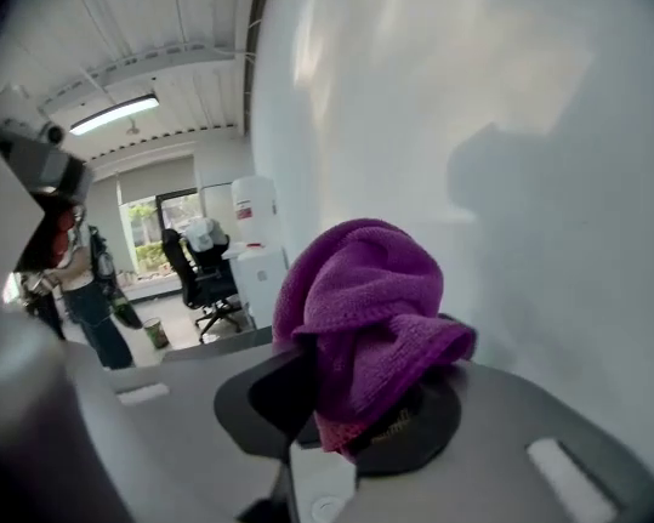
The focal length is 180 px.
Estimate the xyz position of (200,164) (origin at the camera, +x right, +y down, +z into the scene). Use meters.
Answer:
(-2.576, -1.867, 3.051)

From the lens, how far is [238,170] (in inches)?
128.12

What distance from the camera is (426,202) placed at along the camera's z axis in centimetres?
17.0

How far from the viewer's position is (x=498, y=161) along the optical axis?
0.300 ft

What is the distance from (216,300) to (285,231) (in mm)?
1548

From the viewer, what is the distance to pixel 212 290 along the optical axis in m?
1.986

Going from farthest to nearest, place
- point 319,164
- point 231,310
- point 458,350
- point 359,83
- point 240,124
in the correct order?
1. point 240,124
2. point 231,310
3. point 319,164
4. point 359,83
5. point 458,350

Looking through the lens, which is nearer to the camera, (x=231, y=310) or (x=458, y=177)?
(x=458, y=177)

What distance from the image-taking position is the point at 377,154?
0.213 m

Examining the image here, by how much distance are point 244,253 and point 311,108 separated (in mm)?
1044

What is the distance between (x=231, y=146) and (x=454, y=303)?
431.4 centimetres

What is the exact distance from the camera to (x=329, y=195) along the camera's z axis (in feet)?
1.274

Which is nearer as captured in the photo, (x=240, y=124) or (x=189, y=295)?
(x=189, y=295)

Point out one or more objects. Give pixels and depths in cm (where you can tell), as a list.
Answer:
- person (83,293)
- office chair (211,273): 210.2 cm
- cloth (369,305)

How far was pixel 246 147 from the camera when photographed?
3.217 m

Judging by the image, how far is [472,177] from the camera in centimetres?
11.6

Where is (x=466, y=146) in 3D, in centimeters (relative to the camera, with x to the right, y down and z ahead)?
(11.5, -9.6, 10.9)

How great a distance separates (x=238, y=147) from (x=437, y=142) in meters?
4.191
